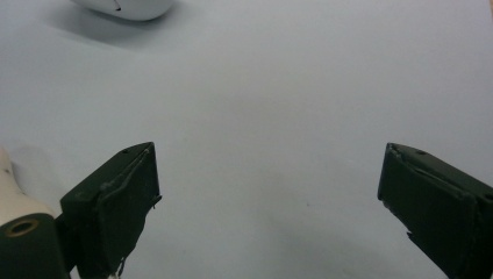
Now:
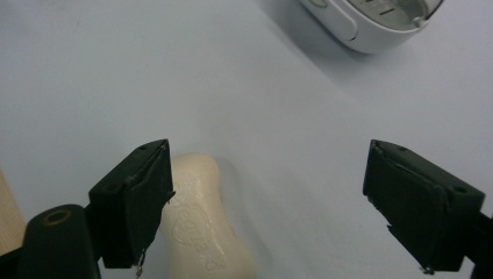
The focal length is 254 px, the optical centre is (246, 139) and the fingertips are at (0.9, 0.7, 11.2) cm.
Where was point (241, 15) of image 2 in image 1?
[34, 36]
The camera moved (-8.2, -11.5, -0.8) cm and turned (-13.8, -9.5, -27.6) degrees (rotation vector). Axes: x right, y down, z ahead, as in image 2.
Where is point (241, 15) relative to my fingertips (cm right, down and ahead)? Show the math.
Match in image 1: (34, 36)
Lens distortion: small
Without the rotation = (34, 36) rotated by (13.8, 9.5, 27.6) degrees = (154, -115)
Parallax in y = -115 - 15 = -130 px
Pixels from centre = -115 - 139 = -254 px
Depth = (focal length * move down - pixels from centre * move ahead) / parallax = (254 * (-11.5) - (-254) * (-0.8)) / (-130) = (-2921 - 203.2) / (-130) = -3124.2 / (-130) = 24.0 cm
Right of the camera = (x - centre x) * depth / focal length = (241 - 246) * 24.0 / 254 = -0.5 cm
Down from the camera = (y - centre y) * depth / focal length = (15 - 139) * 24.0 / 254 = -11.7 cm
From the fingertips = (right, down, depth) - fingertips = (-0.5, -11.7, 24.0) - (0.9, 0.7, 11.2) = (-1.4, -12.4, 12.8) cm
Is that point where the fingertips would close? no
